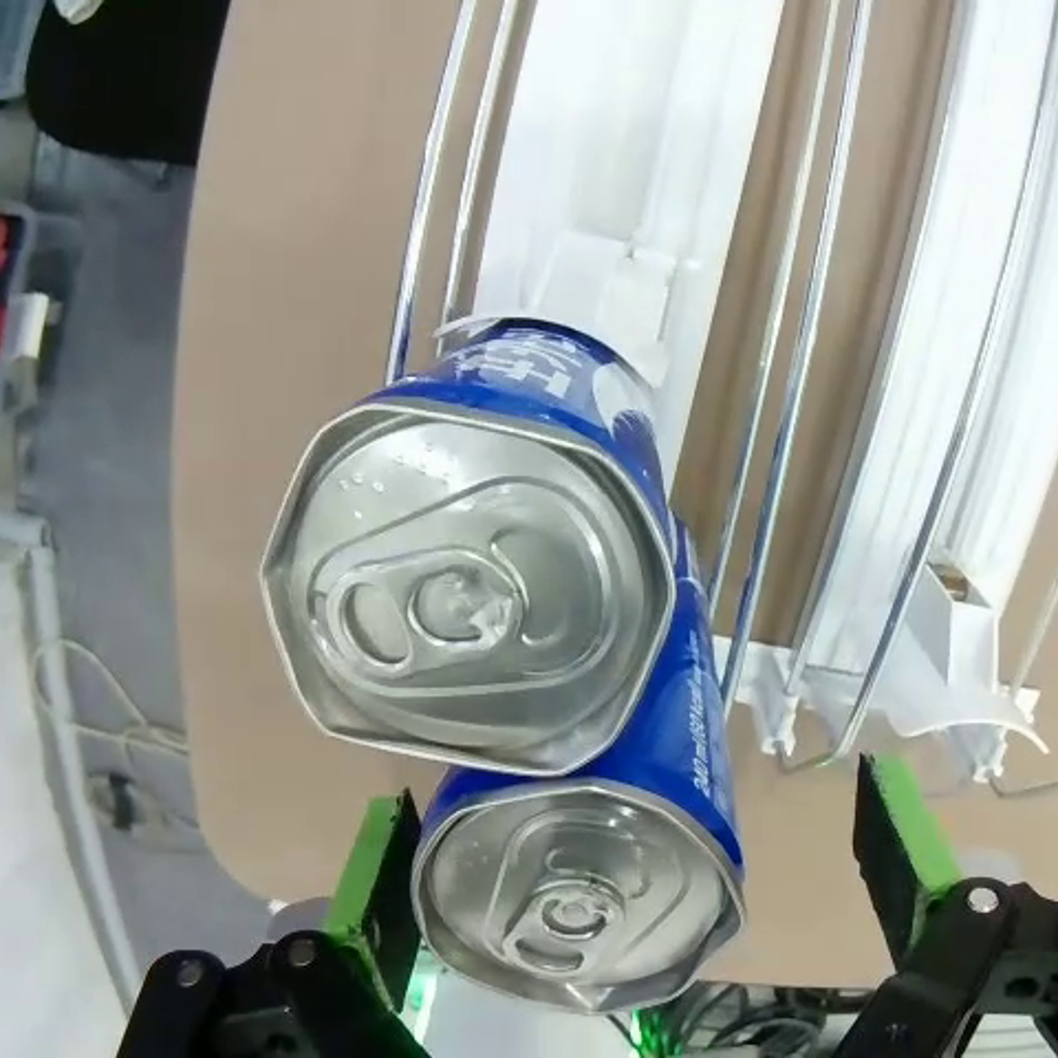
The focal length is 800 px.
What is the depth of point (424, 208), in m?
0.200
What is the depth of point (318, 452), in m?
0.087
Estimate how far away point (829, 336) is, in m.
0.214
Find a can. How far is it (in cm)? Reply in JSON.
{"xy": [472, 585], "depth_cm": 9.3}
